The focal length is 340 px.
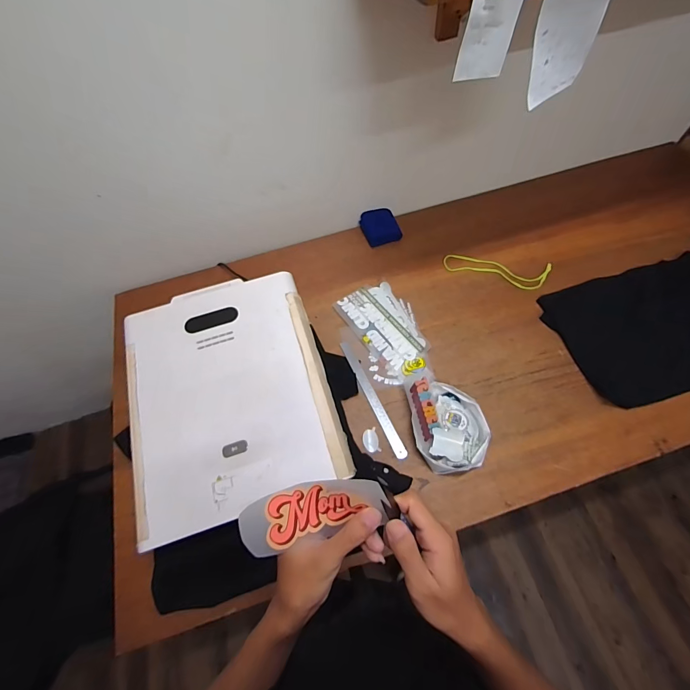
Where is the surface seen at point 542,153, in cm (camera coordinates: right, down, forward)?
(70.1, -67.7, 121.8)

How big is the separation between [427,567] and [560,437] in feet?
2.23

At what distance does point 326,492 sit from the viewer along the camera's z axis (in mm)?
306

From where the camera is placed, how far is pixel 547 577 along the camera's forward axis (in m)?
1.36

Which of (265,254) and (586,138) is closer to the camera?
(265,254)

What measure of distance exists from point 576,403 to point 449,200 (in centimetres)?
74.9

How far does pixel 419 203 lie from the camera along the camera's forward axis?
3.739 ft

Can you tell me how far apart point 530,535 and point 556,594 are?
0.693 feet

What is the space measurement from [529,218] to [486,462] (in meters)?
0.84

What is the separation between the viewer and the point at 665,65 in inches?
42.30

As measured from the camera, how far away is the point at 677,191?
1.26 meters

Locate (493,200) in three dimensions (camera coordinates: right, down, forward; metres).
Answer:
(0.515, -0.503, 1.194)

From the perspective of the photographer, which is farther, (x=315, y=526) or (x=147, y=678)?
(x=147, y=678)

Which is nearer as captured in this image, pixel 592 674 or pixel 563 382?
pixel 563 382

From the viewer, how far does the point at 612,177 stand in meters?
1.42

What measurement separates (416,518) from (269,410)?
44.8cm

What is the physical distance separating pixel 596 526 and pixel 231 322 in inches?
63.87

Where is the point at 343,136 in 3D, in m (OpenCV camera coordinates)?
(-0.005, -0.578, 0.950)

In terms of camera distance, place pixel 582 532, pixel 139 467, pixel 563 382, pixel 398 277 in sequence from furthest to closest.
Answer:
1. pixel 582 532
2. pixel 398 277
3. pixel 563 382
4. pixel 139 467

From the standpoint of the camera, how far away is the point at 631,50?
1.03 metres

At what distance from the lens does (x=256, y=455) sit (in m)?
0.66

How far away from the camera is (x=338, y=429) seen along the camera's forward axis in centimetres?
69.0

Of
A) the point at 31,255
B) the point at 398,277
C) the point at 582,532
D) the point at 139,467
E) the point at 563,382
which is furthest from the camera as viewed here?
the point at 582,532
